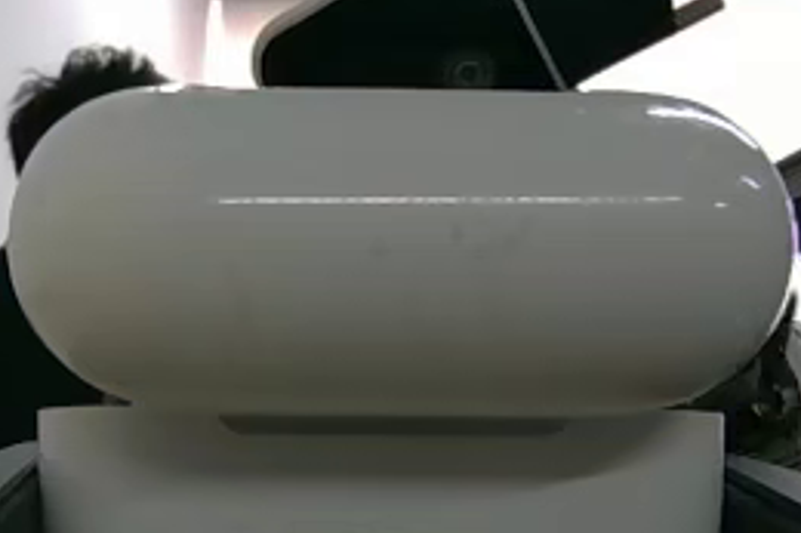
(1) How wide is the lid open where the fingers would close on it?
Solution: 2.1 centimetres.
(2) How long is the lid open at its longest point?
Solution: 5.1 centimetres.
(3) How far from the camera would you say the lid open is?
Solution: 7.5 centimetres.
